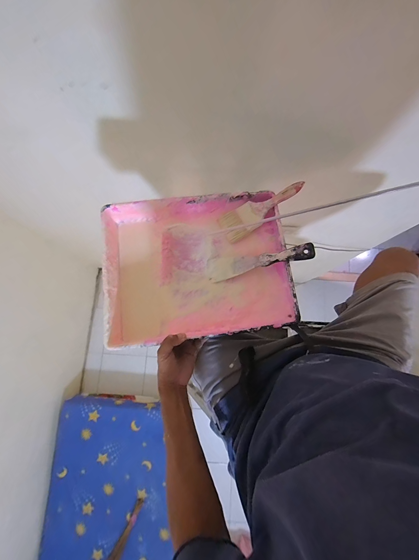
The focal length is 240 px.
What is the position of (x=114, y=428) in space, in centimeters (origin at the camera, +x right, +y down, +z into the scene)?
(-72.3, 113.5, 185.3)

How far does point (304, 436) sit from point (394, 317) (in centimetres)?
36.6

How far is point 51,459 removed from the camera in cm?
186.4

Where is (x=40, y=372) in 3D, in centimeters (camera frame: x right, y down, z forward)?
(-125.5, 68.3, 179.4)

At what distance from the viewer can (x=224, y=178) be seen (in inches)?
36.83

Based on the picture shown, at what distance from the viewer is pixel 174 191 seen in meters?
0.945

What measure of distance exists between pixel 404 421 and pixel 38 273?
84.25 inches

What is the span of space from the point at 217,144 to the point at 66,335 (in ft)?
6.295

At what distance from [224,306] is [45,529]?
2.489 m

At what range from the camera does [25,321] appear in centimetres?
169.5

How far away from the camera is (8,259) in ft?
5.306

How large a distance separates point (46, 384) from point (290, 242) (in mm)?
2046

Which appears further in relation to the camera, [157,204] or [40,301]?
[40,301]

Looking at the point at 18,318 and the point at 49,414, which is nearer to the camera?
the point at 18,318

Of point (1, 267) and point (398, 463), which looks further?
point (1, 267)

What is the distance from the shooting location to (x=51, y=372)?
6.210 feet

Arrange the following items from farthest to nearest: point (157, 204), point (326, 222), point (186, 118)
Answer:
point (326, 222) > point (186, 118) > point (157, 204)

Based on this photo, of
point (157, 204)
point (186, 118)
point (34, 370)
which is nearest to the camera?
point (157, 204)

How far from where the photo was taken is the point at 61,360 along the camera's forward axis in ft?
6.504

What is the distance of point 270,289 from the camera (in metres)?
0.483

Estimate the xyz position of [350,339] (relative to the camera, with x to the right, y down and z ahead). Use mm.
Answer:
(278, 117, 479)

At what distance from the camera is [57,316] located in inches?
76.34

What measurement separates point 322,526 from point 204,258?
411mm
